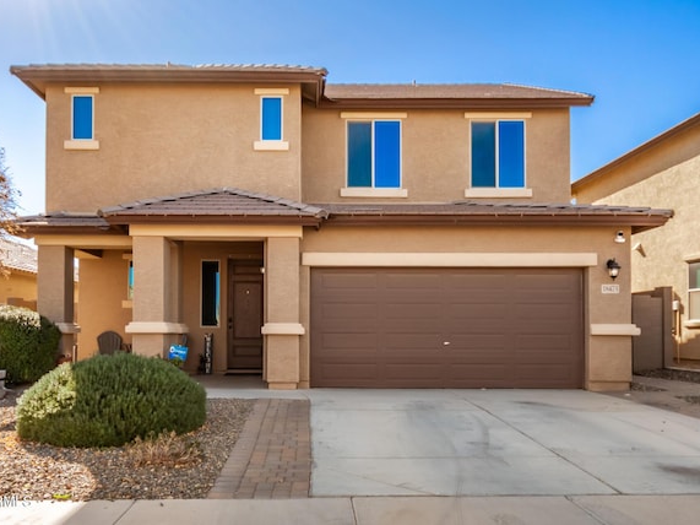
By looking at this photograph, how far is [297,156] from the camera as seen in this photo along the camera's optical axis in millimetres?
13815

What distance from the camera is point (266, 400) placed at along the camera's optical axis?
10887 mm

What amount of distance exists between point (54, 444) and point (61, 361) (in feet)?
19.7

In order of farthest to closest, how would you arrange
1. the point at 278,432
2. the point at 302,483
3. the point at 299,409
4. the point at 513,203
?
the point at 513,203 → the point at 299,409 → the point at 278,432 → the point at 302,483

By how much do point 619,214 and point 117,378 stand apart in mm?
9817

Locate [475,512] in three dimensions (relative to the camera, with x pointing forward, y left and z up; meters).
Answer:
(5.56, -1.09, -2.19)

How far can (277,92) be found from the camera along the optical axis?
13908 millimetres

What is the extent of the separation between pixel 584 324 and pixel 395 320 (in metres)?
3.84

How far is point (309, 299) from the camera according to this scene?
12.6 metres

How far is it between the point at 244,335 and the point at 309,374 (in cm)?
317

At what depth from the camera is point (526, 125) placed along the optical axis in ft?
50.5

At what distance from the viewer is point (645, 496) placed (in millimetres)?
6078

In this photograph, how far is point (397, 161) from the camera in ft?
49.7

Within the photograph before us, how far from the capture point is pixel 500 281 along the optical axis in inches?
511

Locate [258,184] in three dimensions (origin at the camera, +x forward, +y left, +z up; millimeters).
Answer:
(13813, 2016, 1707)

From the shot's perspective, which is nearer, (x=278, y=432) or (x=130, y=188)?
(x=278, y=432)

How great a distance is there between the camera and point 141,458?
6.54 m

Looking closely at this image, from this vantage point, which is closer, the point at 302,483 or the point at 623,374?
the point at 302,483

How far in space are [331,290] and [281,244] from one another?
54.7 inches

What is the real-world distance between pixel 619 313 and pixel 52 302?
11.7 meters

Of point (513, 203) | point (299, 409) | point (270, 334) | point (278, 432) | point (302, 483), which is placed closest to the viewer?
point (302, 483)

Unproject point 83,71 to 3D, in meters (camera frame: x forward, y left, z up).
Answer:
(13.71, 5.82, 4.17)
